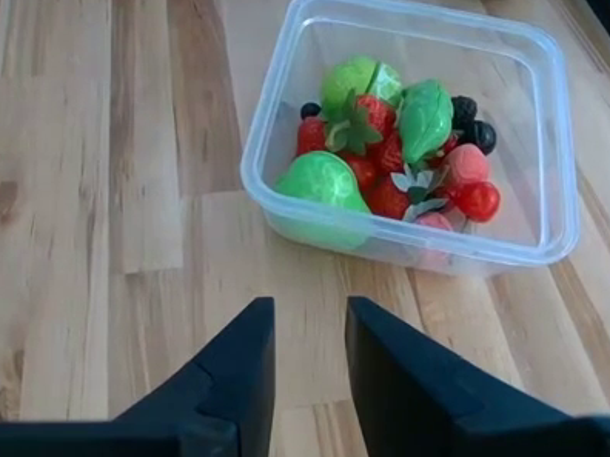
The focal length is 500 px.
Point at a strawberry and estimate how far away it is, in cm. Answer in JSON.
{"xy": [313, 125], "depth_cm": 31.8}
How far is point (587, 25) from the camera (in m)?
0.418
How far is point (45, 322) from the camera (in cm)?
26.9
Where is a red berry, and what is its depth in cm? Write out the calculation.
Pixel: (478, 194)
Edge pixels: (453, 202), (499, 202)
Apparent size = 499 - 453 = 46 px
Physical size ≈ 2.7 cm
Depth = focal length × physical size / apparent size = 500 × 2.7 / 46 = 29.3 cm
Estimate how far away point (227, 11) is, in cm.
39.0
